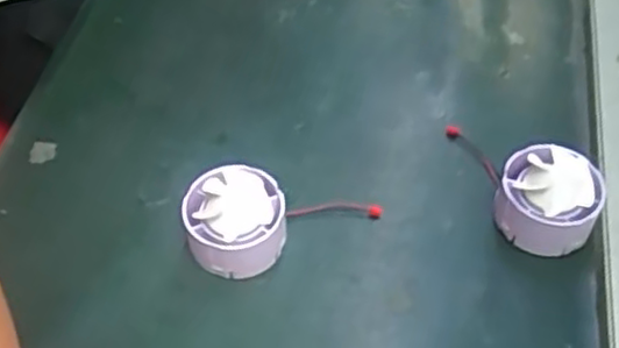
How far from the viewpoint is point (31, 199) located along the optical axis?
1.298 ft

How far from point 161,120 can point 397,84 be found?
0.430ft

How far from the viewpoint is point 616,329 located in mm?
349

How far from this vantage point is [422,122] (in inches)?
16.62

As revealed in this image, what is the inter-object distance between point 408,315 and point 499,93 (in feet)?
0.47

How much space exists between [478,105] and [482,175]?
0.04m

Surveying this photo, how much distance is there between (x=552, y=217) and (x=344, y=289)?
9.9 cm

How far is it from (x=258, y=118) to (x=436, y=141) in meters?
0.10

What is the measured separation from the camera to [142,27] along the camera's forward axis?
0.47 metres

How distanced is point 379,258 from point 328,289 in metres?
0.03

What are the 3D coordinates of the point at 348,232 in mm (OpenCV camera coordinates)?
(19, 28, 386)

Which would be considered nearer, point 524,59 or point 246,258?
point 246,258

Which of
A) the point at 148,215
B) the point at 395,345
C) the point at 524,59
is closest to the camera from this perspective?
the point at 395,345

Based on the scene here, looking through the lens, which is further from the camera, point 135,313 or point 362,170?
point 362,170

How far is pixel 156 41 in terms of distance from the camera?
0.47 meters

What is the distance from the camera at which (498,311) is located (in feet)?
1.18

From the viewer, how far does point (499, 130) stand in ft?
1.37

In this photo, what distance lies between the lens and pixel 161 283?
14.48 inches

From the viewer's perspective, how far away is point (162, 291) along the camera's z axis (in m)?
0.36

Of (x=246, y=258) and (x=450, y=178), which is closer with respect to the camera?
(x=246, y=258)

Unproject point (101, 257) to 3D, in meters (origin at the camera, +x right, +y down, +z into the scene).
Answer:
(-0.099, 0.040, 0.377)

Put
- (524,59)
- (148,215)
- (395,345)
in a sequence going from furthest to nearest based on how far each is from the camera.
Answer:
1. (524,59)
2. (148,215)
3. (395,345)

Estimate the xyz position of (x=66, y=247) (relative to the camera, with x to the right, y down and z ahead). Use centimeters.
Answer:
(-11.6, 3.5, 37.9)
